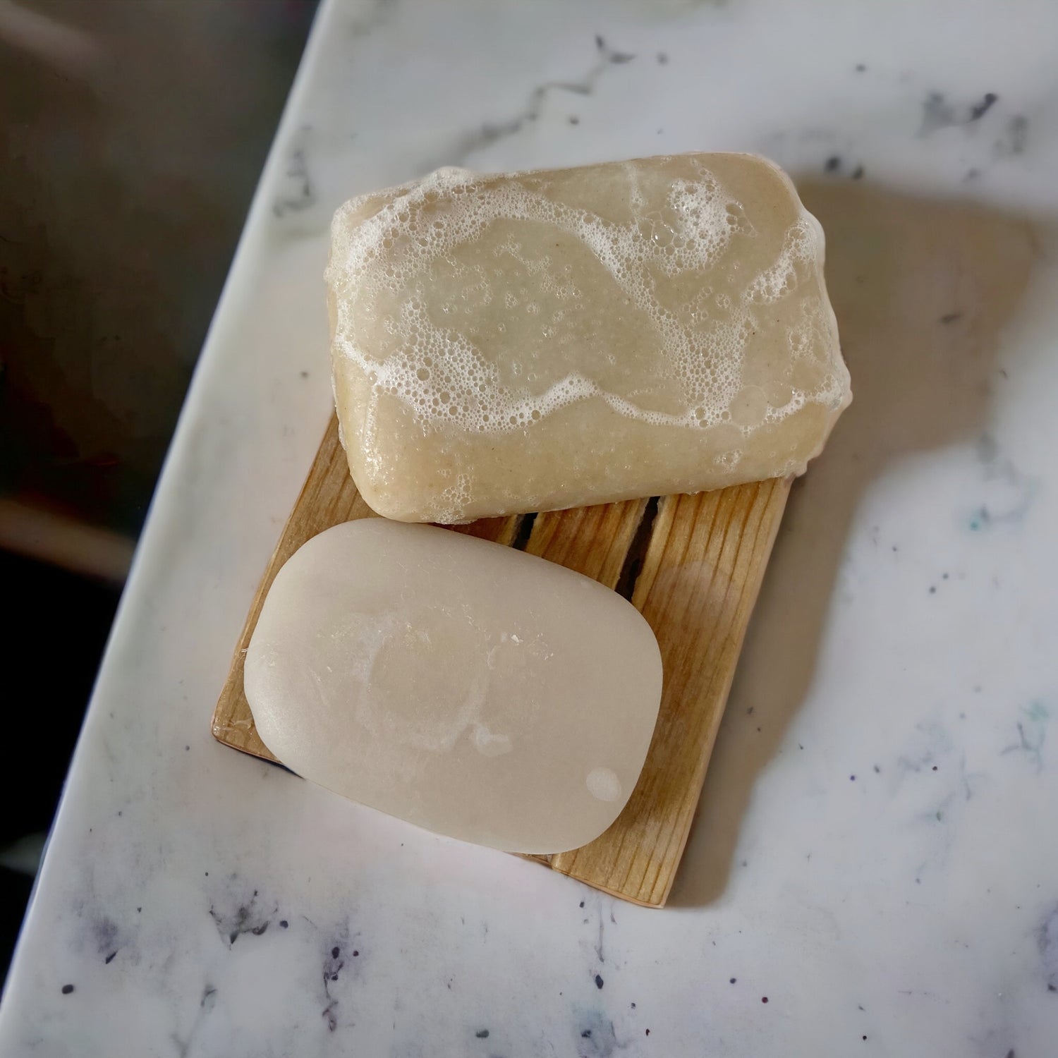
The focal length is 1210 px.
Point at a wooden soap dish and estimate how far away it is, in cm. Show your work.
Location: (661, 581)
Endpoints: (281, 539), (733, 674)
Apparent span = √((733 - 281)² + (674 - 539)²) = 472 px
True span ≈ 8.9 cm
Distance = focal length × true span / apparent span = 1210 × 8.9 / 472 = 22.8 cm
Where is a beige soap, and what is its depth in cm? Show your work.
Location: (581, 336)
Endpoints: (336, 357), (831, 311)
Apparent span = √((831 - 336)² + (357 - 311)²) = 497 px
True span ≈ 8.7 cm
Distance = focal length × true span / apparent span = 1210 × 8.7 / 497 = 21.2 cm
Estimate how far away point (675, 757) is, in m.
0.227
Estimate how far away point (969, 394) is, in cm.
24.4
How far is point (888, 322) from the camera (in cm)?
24.6
